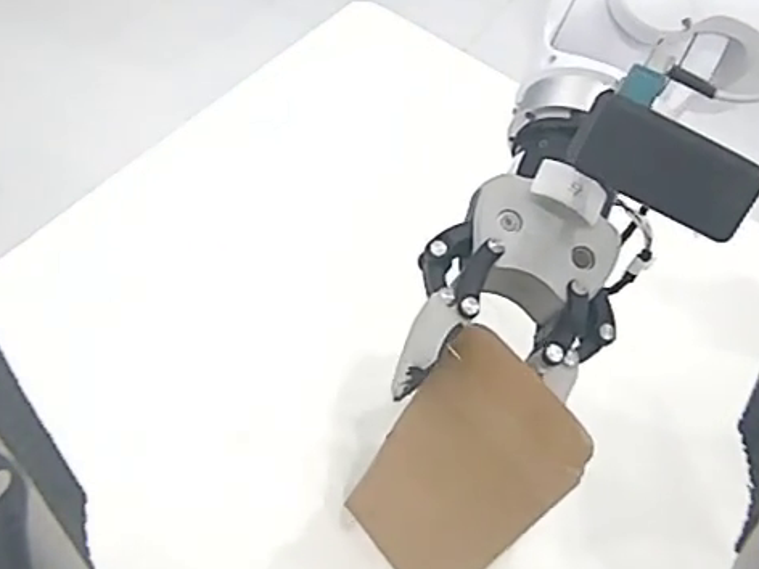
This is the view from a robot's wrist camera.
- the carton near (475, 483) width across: 81 mm.
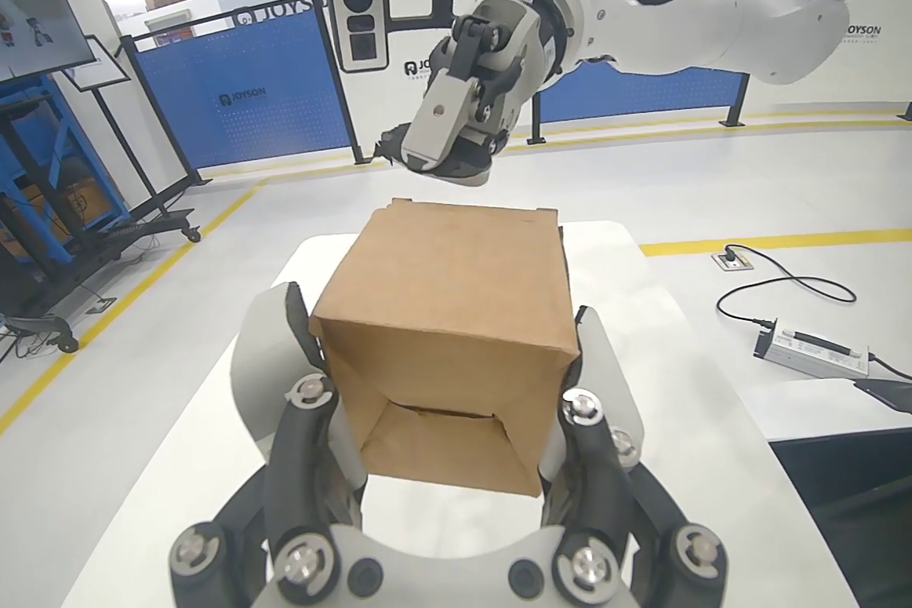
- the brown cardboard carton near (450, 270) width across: 75 mm.
